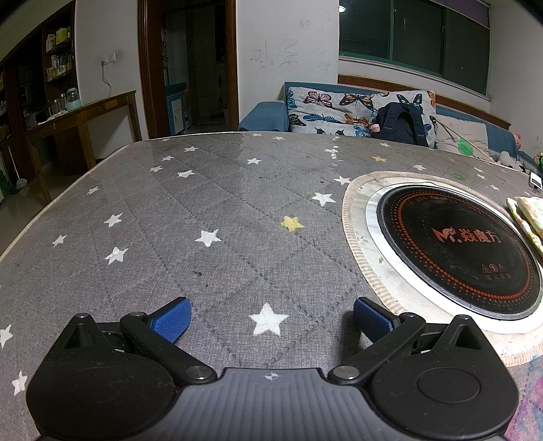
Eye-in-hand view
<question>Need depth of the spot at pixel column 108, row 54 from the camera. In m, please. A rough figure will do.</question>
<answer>1.3</answer>
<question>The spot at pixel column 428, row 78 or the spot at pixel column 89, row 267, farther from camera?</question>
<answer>spot at pixel column 428, row 78</answer>
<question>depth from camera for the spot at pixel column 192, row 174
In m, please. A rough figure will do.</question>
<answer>0.3</answer>
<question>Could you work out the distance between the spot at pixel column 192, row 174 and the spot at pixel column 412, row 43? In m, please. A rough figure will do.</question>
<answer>2.6</answer>
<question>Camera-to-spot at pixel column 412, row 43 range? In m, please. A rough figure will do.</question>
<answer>1.6</answer>
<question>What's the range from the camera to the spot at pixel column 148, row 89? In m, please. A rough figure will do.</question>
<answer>1.6</answer>
